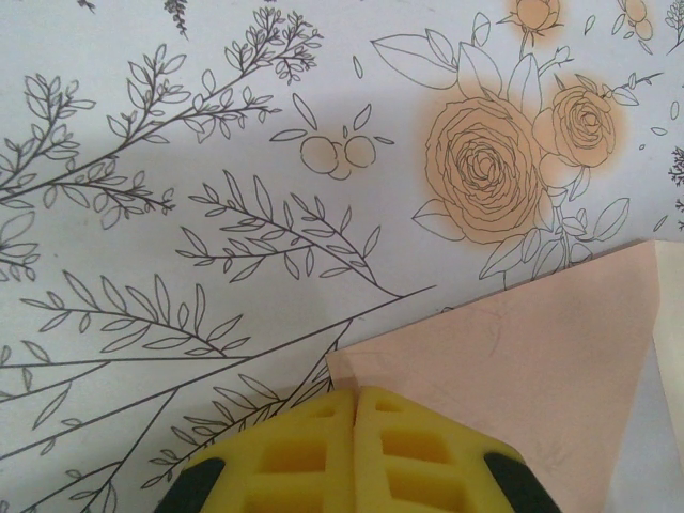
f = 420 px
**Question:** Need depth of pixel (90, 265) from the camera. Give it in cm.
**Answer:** 8.1 centimeters

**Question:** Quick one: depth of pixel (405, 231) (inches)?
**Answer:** 4.1 inches

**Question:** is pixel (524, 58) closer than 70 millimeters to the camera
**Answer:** Nope

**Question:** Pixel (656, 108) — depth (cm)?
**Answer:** 14.2 centimeters

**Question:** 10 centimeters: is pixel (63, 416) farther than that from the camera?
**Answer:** Nope

